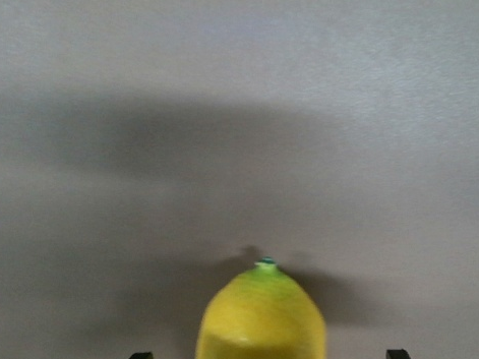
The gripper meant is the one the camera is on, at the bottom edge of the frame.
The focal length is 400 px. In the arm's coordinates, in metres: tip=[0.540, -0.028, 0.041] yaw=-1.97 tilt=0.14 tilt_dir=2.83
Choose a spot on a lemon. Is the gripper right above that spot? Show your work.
Lemon: at (261, 338)
Going straight down, the gripper lands at: (271, 356)
Offset right in the image ≈ -0.004 m
Offset up in the image ≈ 0.008 m
Image right, in the arm's axes = (cos(yaw), sin(yaw)) = (cos(-1.97), sin(-1.97)) = (-0.389, -0.921)
Image up, in the arm's axes = (-sin(yaw), cos(yaw)) = (0.921, -0.389)
Move = offset right × image right + offset up × image up = -0.004 × (-0.389, -0.921) + 0.008 × (0.921, -0.389) = (0.009, 0.001) m
Goal = tip + move = (0.540, -0.028) + (0.009, 0.001) = (0.549, -0.027) m
Distance to move = √(0.009² + 0.001²) = 0.009 m
Lined up (within 0.02 m)? 0.009 < 0.02, so yes
